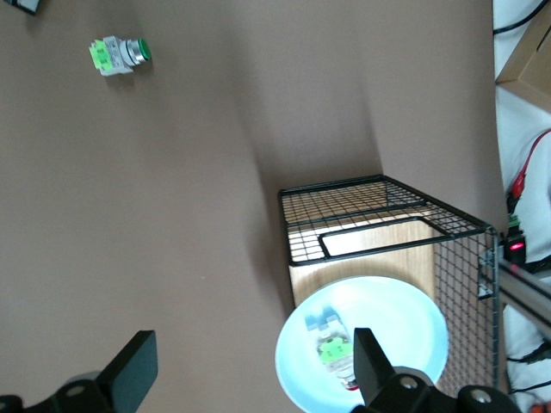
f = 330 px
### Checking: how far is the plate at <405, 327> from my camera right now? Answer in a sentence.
The photo places the plate at <405, 327> at a depth of 36.8 centimetres.

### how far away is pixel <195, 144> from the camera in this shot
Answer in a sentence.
The z-distance from the camera to pixel <195, 144> is 46.6 centimetres.

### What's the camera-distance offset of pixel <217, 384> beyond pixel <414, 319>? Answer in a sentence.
From the camera, pixel <217, 384> is more distant than pixel <414, 319> by 21.2 centimetres.

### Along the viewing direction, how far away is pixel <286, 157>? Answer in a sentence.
In camera coordinates, pixel <286, 157> has a depth of 47.6 centimetres.

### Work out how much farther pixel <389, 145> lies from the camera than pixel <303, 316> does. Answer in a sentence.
Depth-wise, pixel <389, 145> exceeds pixel <303, 316> by 12.8 centimetres.

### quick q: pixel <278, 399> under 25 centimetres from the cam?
no

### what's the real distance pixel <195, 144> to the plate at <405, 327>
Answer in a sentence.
Taking depth into account, pixel <195, 144> and the plate at <405, 327> are 35.4 centimetres apart.

